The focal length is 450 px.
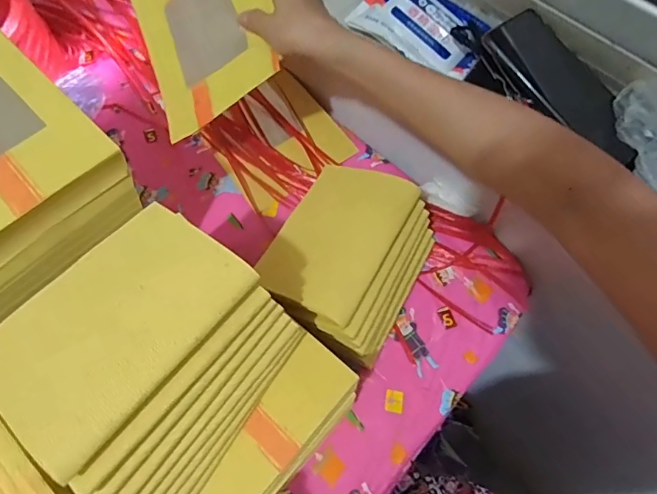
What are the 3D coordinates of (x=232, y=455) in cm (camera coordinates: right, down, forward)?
(-7.5, 16.0, 35.7)

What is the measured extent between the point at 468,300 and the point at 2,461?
441mm

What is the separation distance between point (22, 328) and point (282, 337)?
180 mm

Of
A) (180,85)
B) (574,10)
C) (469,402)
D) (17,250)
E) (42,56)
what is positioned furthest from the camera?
(469,402)

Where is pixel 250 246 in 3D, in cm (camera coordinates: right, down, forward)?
(-9.5, -0.2, 53.8)

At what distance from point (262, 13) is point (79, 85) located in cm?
31.2

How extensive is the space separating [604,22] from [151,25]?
460 mm

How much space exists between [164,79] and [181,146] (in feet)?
0.317

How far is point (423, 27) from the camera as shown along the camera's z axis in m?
0.468

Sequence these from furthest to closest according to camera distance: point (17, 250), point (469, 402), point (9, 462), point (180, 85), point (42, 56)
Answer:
point (469, 402), point (42, 56), point (180, 85), point (17, 250), point (9, 462)

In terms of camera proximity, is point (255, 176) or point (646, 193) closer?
point (646, 193)

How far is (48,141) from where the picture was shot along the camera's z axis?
358 mm

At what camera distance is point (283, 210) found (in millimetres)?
551

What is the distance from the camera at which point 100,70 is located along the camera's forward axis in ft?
2.024

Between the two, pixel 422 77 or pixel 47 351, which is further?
pixel 422 77

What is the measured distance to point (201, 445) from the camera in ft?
1.077

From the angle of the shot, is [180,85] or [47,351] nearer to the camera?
[47,351]

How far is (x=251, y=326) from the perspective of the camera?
1.076 feet

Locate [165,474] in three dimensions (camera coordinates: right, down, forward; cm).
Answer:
(-11.1, 15.3, 31.0)

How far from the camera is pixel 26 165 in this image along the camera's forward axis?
1.140 ft

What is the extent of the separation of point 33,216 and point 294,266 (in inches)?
8.63

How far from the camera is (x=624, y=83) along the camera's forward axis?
0.434 m

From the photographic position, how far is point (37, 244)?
359 millimetres
